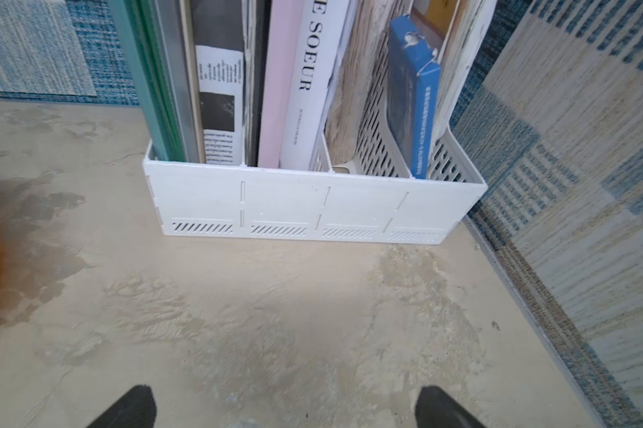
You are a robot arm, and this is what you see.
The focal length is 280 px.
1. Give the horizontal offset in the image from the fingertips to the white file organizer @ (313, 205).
right by 0.028 m
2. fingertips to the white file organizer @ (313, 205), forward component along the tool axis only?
about 0.208 m
